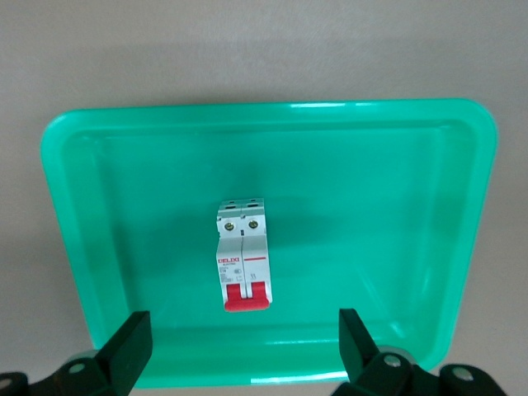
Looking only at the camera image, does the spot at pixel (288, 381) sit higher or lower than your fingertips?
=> The spot at pixel (288, 381) is lower in the camera image.
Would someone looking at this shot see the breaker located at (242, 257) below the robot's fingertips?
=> No.
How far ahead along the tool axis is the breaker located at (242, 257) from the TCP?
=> 5.8 cm from the fingertips.
